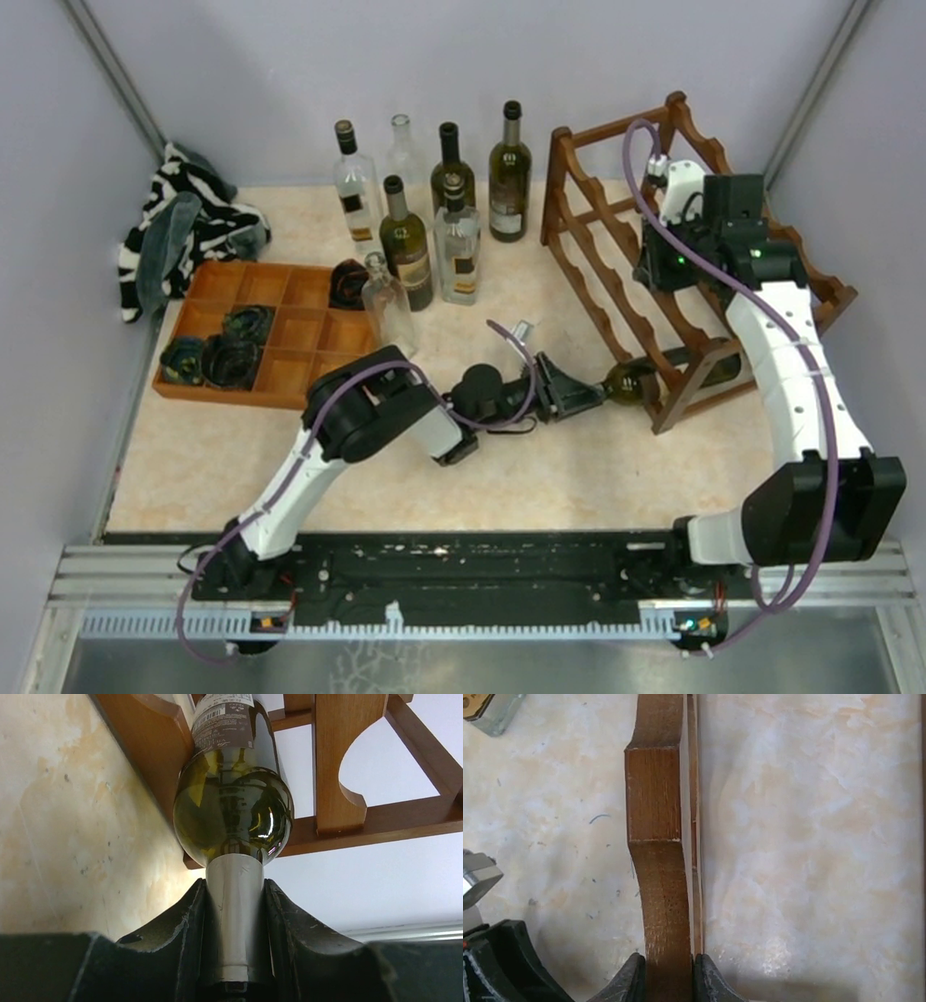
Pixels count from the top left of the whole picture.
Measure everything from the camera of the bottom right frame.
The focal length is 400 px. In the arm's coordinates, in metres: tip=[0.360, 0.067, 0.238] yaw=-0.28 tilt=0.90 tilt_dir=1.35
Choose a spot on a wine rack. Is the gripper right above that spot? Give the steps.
Wine rack: at (660, 867)
Spot straight below the gripper: (672, 962)
Error right in the picture ≈ 0.001 m
Error up in the picture ≈ 0.030 m
Picture right, in the arm's axes = (cos(yaw), sin(yaw)) = (cos(-0.28), sin(-0.28)) = (0.961, -0.276)
Picture up, in the arm's axes = (-sin(yaw), cos(yaw)) = (0.276, 0.961)
Move = error right · picture right + error up · picture up = 0.001 · (0.961, -0.276) + 0.030 · (0.276, 0.961) = (0.009, 0.029) m
Goal = tip + move = (0.360, 0.067) + (0.009, 0.029) = (0.369, 0.096) m
Distance to move = √(0.009² + 0.029²) = 0.030 m
Lined up (within 0.02 m)? 0.030 ≥ 0.02, so no
